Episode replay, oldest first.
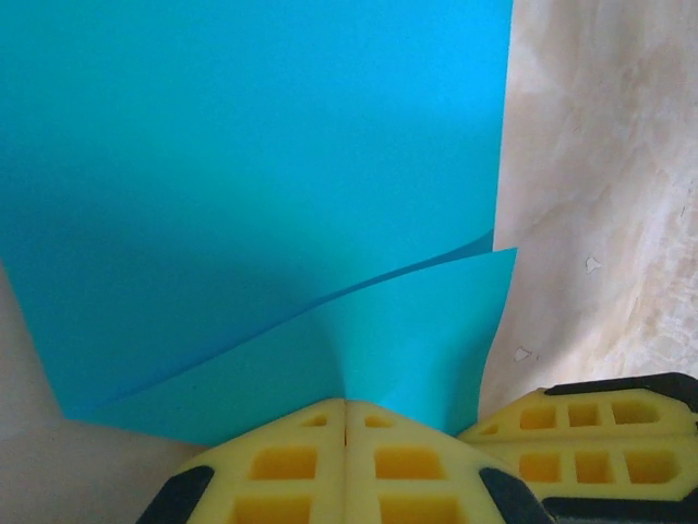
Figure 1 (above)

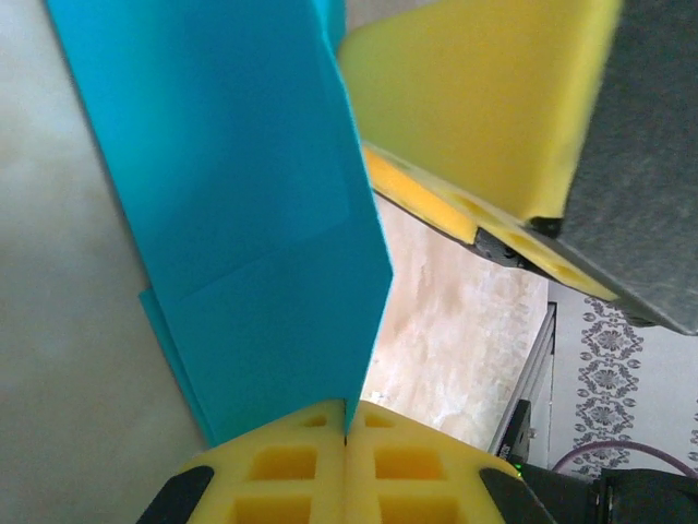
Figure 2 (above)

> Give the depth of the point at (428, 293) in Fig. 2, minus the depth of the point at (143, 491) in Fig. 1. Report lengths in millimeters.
124 mm
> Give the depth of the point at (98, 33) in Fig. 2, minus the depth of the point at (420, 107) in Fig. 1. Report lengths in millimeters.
-22 mm
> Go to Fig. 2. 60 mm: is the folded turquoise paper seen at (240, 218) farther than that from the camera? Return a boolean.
true
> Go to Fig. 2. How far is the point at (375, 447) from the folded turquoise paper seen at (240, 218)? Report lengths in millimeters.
46 mm
